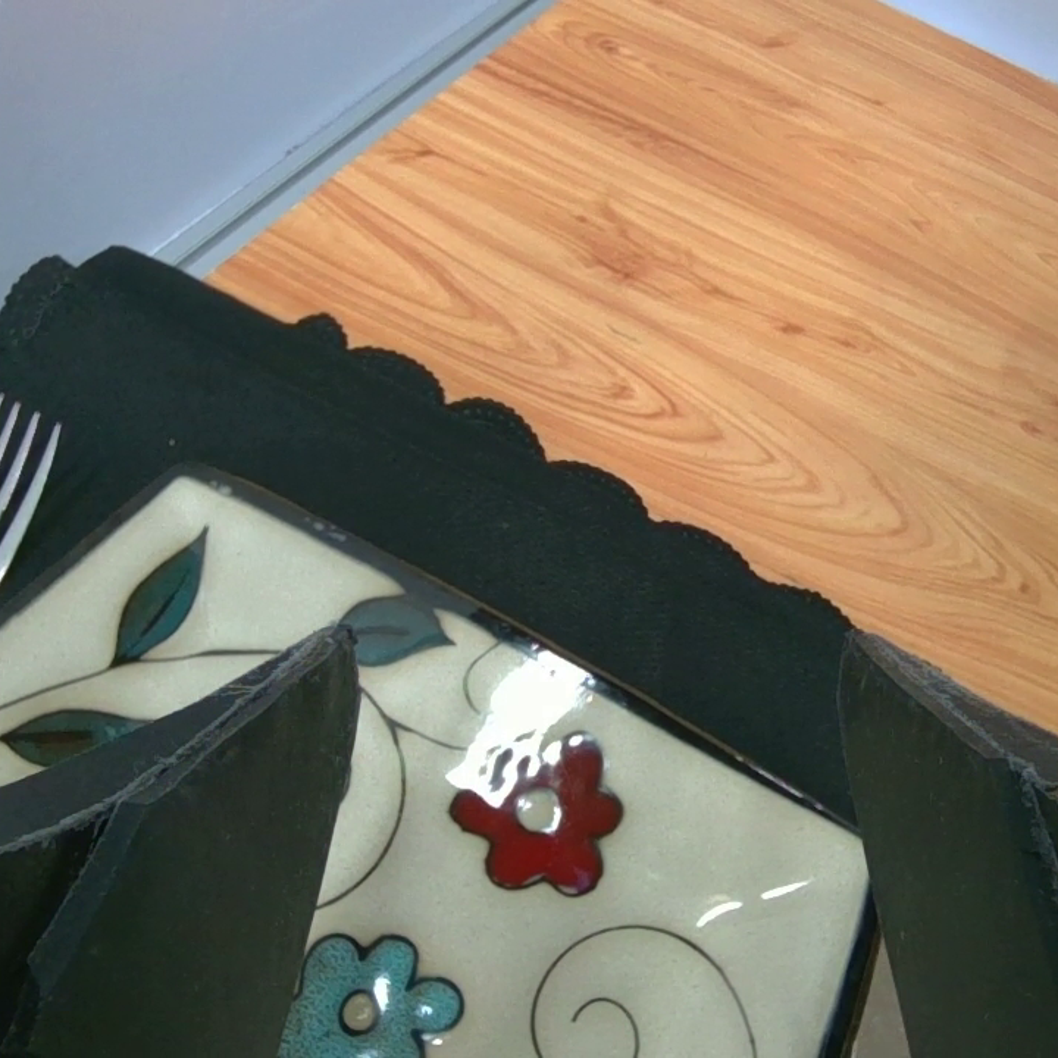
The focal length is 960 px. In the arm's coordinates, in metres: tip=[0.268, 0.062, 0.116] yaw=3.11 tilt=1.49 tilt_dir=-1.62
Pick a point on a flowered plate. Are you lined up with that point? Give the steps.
Flowered plate: at (592, 901)
Where the gripper would land if it went straight down: (526, 837)
Gap right in the picture ~ 0.016 m
Gap up in the picture ~ -0.013 m
Picture right, in the arm's axes = (cos(yaw), sin(yaw)) = (cos(3.11), sin(3.11)) = (-1.000, 0.032)
Picture up, in the arm's axes = (-sin(yaw), cos(yaw)) = (-0.032, -1.000)
Move = gap right * picture right + gap up * picture up = 0.016 * (-1.000, 0.032) + (-0.013) * (-0.032, -1.000) = (-0.016, 0.014) m
Target = tip + move = (0.268, 0.062) + (-0.016, 0.014) = (0.252, 0.076) m
Length of the move = sqrt((-0.016)**2 + 0.014**2) = 0.021 m
Lined up (within 0.02 m)? 0.021 >= 0.02, so no
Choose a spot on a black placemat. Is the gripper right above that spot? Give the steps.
Black placemat: at (181, 379)
Where the gripper would land if it went straight down: (526, 837)
Gap right in the picture ~ -0.108 m
Gap up in the picture ~ 0.126 m
Picture right, in the arm's axes = (cos(yaw), sin(yaw)) = (cos(3.11), sin(3.11)) = (-1.000, 0.032)
Picture up, in the arm's axes = (-sin(yaw), cos(yaw)) = (-0.032, -1.000)
Move = gap right * picture right + gap up * picture up = -0.108 * (-1.000, 0.032) + 0.126 * (-0.032, -1.000) = (0.104, -0.129) m
Target = tip + move = (0.268, 0.062) + (0.104, -0.129) = (0.372, -0.067) m
Length of the move = sqrt(0.104**2 + (-0.129)**2) = 0.166 m
Lined up (within 0.02 m)? 0.166 >= 0.02, so no
